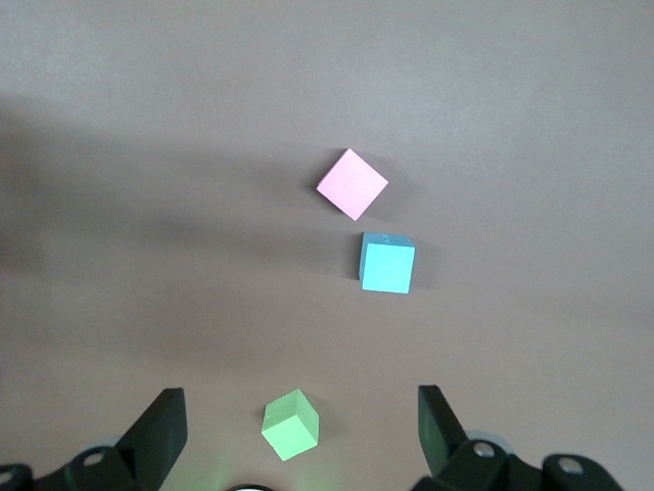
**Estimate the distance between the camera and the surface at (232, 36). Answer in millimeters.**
470 mm

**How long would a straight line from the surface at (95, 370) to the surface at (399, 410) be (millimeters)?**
471 mm

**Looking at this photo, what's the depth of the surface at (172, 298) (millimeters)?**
565 mm

